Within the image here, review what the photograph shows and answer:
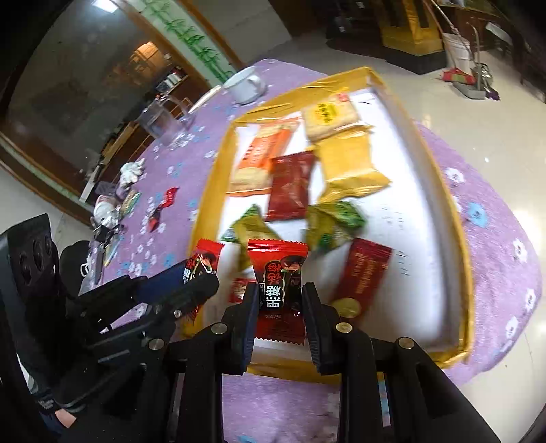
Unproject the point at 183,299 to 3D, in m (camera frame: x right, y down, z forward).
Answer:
(-0.059, 0.040, 0.118)

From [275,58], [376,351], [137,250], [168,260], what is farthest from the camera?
[275,58]

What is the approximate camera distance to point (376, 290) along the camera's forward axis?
0.445ft

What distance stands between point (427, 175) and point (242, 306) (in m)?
0.160

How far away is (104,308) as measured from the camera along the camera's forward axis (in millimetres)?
113

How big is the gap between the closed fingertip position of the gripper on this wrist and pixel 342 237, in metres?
0.066

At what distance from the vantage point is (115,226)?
43.1 centimetres

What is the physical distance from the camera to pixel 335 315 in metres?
0.089

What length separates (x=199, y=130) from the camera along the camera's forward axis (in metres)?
0.472

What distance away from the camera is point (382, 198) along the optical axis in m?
0.163

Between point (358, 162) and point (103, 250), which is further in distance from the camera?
point (103, 250)

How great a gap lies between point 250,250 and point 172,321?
6.5cm

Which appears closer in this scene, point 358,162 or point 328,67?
point 358,162

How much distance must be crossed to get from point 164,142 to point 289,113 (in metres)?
0.402

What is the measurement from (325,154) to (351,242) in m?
0.083

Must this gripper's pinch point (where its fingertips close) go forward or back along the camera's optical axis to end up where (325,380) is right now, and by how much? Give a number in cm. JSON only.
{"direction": "back", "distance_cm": 3.3}

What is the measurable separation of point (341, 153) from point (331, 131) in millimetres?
55

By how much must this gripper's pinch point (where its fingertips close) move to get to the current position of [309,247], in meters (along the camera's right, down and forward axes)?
(0.021, -0.028, 0.020)

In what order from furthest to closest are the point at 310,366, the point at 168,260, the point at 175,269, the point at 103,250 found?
the point at 103,250 → the point at 168,260 → the point at 175,269 → the point at 310,366

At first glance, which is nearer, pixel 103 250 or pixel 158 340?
pixel 158 340

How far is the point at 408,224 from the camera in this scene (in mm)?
144

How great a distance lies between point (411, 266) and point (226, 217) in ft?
0.699

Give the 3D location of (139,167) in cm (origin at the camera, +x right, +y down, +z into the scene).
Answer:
(-46.4, -22.4, 56.0)

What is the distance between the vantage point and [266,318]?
11.7 cm

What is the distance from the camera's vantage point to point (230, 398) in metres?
0.151

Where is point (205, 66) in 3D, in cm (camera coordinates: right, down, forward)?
(-47.6, -109.5, 97.1)

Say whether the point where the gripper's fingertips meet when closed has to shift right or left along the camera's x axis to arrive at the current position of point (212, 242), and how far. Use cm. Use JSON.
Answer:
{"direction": "left", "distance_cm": 5.2}
